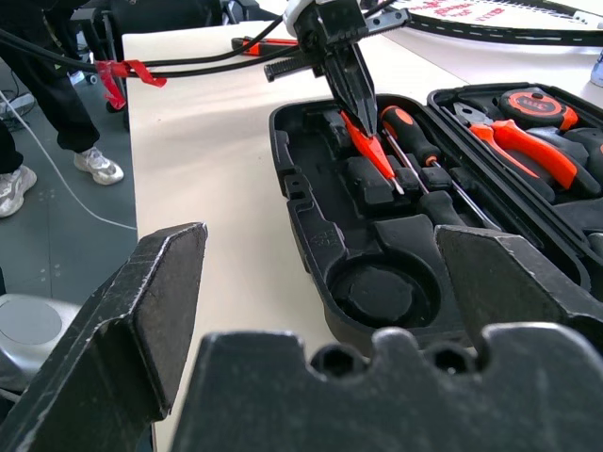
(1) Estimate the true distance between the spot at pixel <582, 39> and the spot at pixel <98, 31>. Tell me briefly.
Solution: Estimated: 1504 mm.
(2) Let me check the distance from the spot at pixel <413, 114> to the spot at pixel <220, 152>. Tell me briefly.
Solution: Just about 168 mm.
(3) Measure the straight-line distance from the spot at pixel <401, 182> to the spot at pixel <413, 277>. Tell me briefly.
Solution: Estimated: 76 mm.
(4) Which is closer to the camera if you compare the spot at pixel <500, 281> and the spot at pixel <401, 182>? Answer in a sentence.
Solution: That would be the spot at pixel <500, 281>.
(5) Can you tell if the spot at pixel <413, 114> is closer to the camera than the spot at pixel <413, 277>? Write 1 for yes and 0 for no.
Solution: 0
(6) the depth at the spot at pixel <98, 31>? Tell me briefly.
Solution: Approximately 1367 mm.
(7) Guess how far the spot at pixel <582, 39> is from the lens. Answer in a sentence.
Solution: It's about 466 mm away.
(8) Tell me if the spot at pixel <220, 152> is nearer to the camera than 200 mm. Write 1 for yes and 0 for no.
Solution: 0
